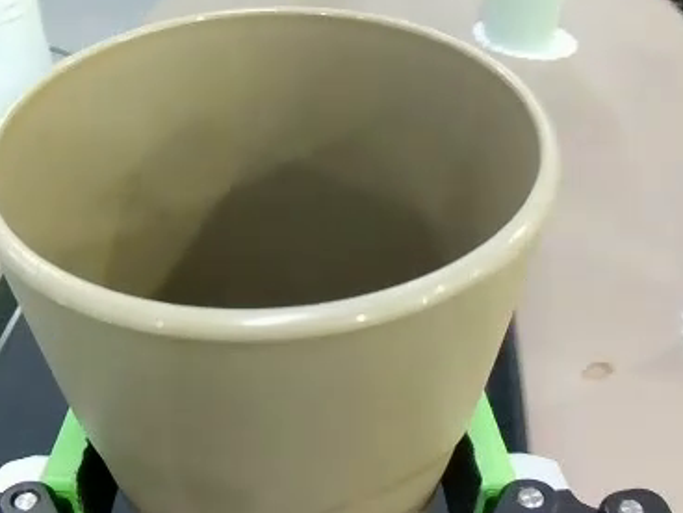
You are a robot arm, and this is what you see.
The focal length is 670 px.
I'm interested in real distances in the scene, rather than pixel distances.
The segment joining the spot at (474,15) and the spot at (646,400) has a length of 0.455 m.
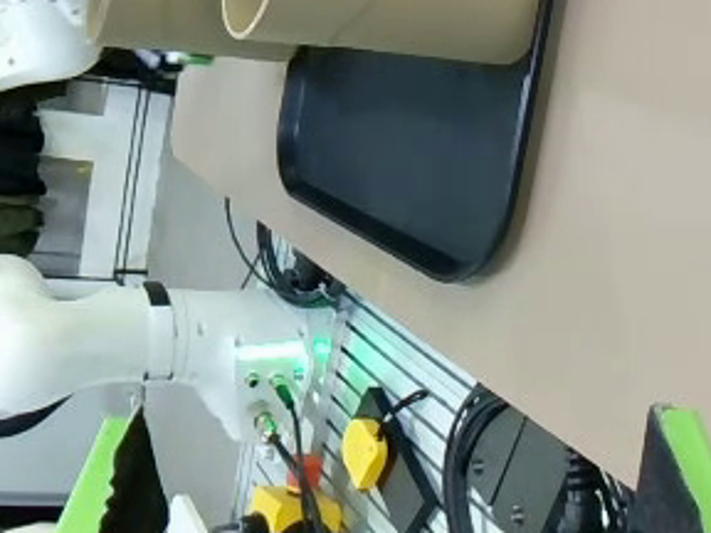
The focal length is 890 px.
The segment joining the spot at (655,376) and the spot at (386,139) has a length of 0.289 m.
